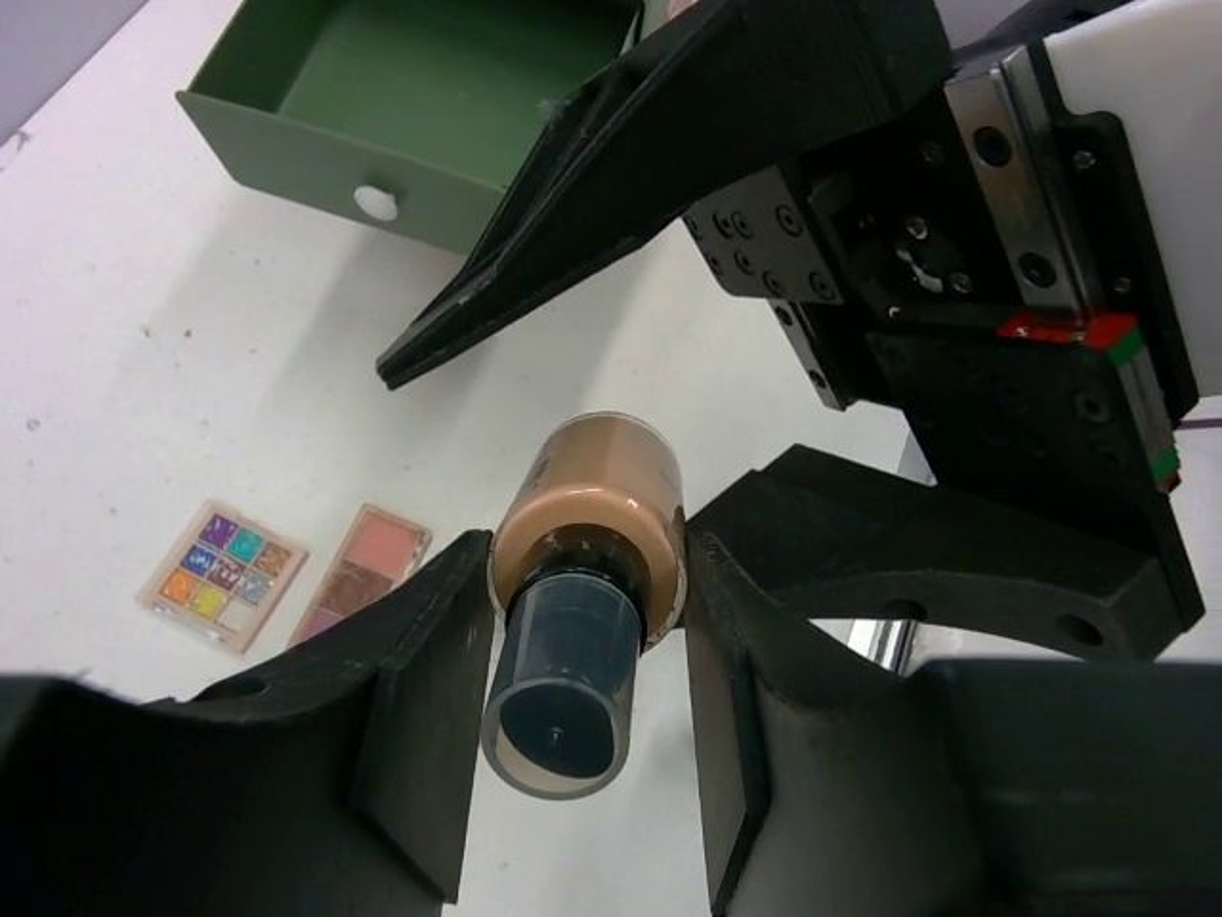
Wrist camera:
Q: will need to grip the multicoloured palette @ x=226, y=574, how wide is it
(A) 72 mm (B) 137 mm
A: A
